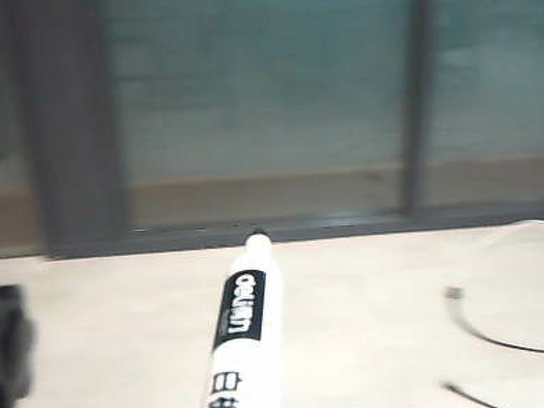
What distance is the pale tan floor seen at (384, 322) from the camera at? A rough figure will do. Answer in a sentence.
The camera is 6 ft from the pale tan floor seen at (384, 322).
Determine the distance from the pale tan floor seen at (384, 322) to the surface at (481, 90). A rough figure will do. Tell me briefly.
Roughly 3 ft.
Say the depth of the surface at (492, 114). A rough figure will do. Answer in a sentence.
It's 7 ft away.
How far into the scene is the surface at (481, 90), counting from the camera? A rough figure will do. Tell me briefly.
Roughly 7 ft.
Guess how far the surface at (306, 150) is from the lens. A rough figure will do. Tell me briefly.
About 7 ft from the camera.
